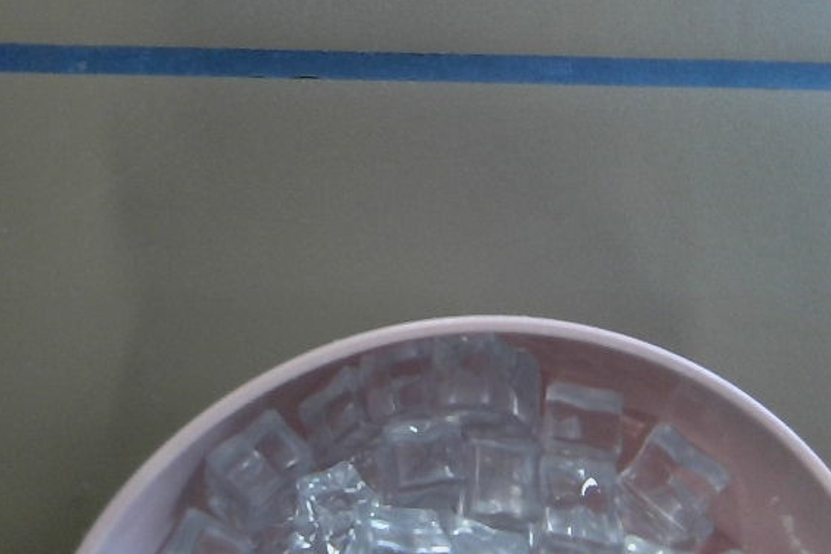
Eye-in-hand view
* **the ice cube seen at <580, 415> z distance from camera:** 19.7cm
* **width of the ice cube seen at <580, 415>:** 2.3cm
